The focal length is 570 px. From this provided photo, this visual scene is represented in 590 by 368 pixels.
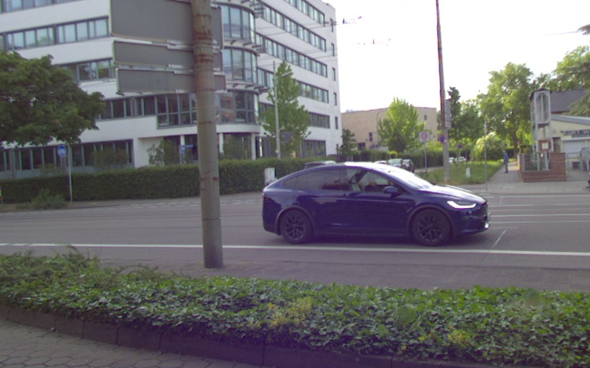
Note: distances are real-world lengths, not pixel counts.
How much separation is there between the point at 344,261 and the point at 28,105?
27.1 meters

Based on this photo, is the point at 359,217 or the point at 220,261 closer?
the point at 220,261

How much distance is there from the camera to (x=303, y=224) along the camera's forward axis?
1219 centimetres

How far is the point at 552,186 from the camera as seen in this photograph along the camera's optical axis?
1031 inches

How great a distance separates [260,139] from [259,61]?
6953 mm

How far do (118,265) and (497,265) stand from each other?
6.83m

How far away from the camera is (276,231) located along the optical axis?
1238cm

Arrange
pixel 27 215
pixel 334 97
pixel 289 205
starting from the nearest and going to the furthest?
1. pixel 289 205
2. pixel 27 215
3. pixel 334 97

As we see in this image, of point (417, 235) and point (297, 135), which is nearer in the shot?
point (417, 235)

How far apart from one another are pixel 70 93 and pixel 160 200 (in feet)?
25.8

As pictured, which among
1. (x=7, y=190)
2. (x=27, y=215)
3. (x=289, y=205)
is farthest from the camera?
(x=7, y=190)

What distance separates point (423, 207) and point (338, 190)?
2323 mm

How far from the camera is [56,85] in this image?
109 feet

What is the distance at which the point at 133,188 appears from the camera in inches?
1326

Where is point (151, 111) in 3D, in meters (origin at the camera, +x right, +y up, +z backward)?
(-10.79, 5.30, -43.31)

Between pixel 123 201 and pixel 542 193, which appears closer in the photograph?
pixel 542 193

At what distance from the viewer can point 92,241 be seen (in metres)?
15.4

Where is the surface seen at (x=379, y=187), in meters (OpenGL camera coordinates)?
(1.73, -0.07, -11.44)

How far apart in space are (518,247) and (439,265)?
6.25 ft

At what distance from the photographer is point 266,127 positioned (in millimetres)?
42127

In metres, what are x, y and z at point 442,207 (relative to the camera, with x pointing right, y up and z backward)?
(2.90, -0.45, -11.02)

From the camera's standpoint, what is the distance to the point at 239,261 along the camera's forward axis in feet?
33.7

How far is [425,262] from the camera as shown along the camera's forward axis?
31.5ft
